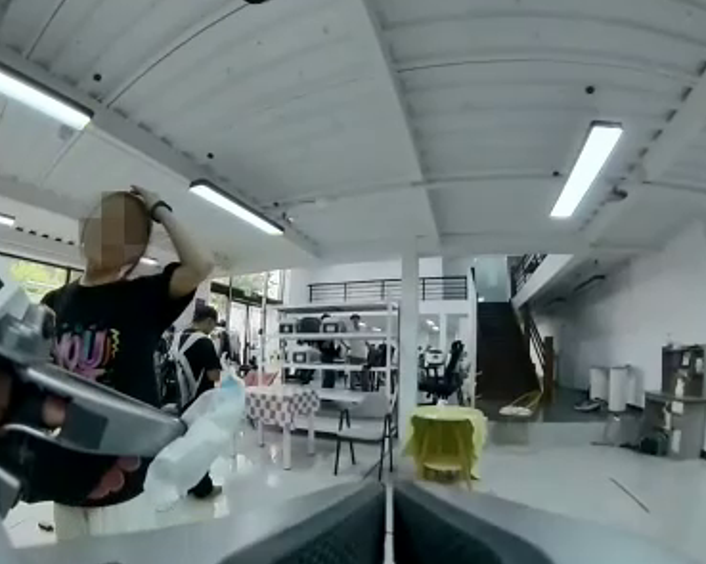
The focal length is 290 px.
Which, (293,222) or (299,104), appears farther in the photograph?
(293,222)

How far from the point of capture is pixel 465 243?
13.310 ft

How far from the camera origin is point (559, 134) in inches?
76.38

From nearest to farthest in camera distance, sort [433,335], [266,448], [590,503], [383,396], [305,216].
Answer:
[590,503] < [383,396] < [266,448] < [305,216] < [433,335]

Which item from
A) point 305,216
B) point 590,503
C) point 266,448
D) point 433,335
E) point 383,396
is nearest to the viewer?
point 590,503

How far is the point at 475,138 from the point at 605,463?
3.559 m

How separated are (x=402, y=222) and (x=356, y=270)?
2.324 m

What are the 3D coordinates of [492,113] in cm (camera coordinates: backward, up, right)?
(-192.3, 128.9, 99.1)

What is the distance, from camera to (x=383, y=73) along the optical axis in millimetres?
1537

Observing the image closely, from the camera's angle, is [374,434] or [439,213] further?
[439,213]

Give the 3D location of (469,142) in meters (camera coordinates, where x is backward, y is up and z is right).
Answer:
(-2.274, 1.206, 0.946)

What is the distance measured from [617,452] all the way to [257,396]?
4345 millimetres

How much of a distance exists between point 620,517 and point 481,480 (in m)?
1.254

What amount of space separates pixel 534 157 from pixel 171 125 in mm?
3073

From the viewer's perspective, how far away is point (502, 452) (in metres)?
2.832

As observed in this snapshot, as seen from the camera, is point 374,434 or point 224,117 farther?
point 374,434

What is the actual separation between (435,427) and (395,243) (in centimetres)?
291.1

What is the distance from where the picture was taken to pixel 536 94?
1.657m

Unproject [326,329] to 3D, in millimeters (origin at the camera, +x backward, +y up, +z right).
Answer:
(-4045, -668, -385)

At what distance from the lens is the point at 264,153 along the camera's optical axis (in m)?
2.603

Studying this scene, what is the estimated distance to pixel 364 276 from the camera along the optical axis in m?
5.971

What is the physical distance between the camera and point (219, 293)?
5.980m

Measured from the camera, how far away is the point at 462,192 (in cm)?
302.1
